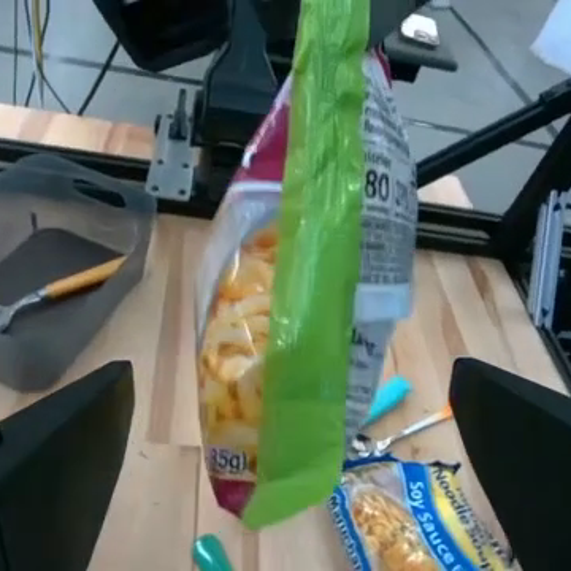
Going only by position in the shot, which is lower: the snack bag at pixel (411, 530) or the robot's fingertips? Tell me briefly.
In the shot, the snack bag at pixel (411, 530) appears lower than the robot's fingertips.
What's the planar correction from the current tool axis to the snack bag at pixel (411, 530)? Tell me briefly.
Shift 9.4 cm right and 20.2 cm down.
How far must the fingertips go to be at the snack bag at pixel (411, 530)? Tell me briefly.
It measures 27.5 cm.
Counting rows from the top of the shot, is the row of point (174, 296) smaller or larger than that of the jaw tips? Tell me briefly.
The row number is smaller for point (174, 296).
